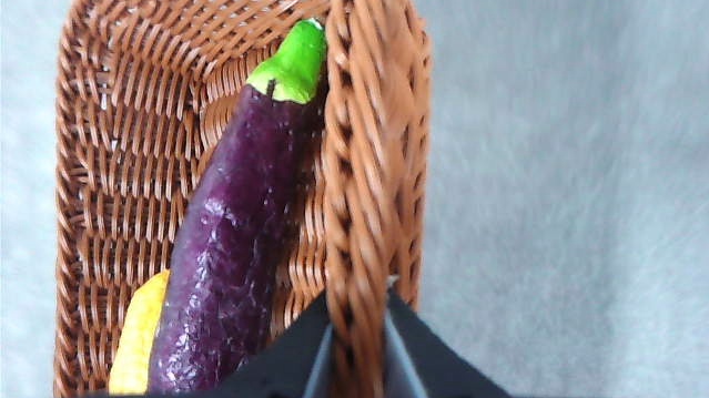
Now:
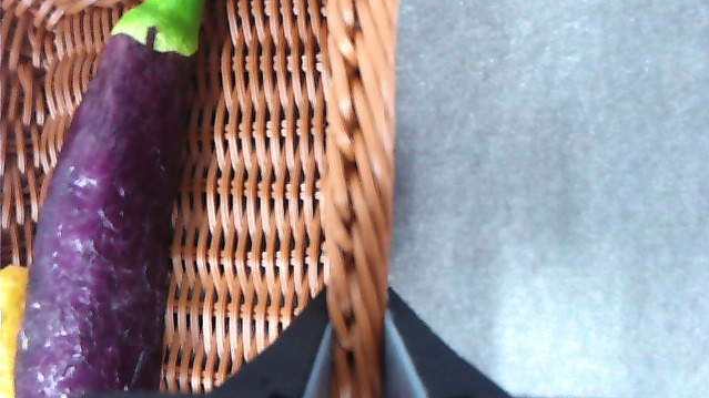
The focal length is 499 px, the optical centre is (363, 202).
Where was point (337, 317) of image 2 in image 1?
moved
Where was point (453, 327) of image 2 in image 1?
[564, 345]
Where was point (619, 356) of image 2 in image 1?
[681, 369]
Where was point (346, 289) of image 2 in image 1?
moved
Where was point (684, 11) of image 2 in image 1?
out of view
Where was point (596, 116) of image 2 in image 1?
[660, 211]
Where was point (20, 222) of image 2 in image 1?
hidden
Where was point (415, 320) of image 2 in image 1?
on the gripper
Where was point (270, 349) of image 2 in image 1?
on the gripper
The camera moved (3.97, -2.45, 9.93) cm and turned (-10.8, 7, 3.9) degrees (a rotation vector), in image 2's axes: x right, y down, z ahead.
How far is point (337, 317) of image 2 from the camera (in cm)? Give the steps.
Same point in image 1: it moved, so can't triangulate
Depth by eye ≈ 10.3 cm
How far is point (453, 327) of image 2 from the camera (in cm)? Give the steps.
Same point in image 1: (564, 345)
Lens distortion: small
With the camera's turn undone = (564, 345) rotated by (10.8, -7, -3.9) degrees = (496, 233)
Parallax in y = 233 - 327 = -94 px
Pixels from centre = 233 - 202 = 31 px
Depth = (focal length · move down - pixels from centre · move ahead) / parallax = (499 · (-2.45) - 31 · 9.93) / (-94) = (-1222.55 - 307.83) / (-94) = -1530.38 / (-94) = 16.3 cm
